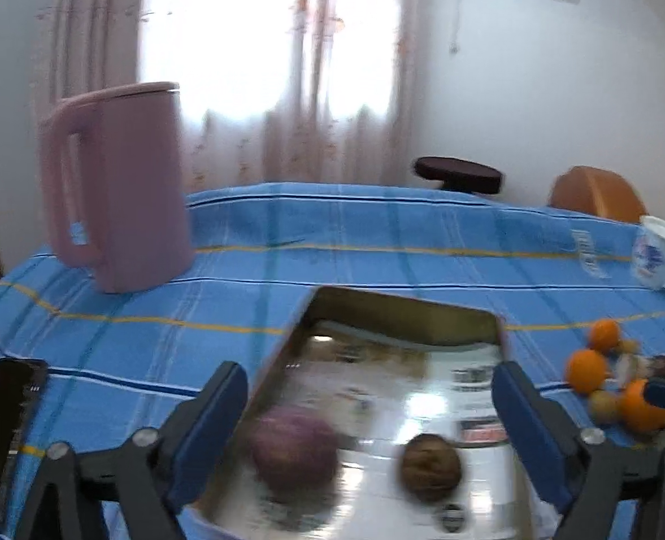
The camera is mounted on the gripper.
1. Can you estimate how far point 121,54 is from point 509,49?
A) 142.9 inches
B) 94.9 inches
B
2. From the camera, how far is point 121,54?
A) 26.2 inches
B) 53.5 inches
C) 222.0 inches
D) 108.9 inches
A
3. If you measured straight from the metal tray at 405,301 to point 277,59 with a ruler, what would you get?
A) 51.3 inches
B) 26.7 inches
A
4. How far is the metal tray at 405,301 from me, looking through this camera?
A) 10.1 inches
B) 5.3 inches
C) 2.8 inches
A
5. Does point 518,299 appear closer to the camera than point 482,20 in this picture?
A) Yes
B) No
A
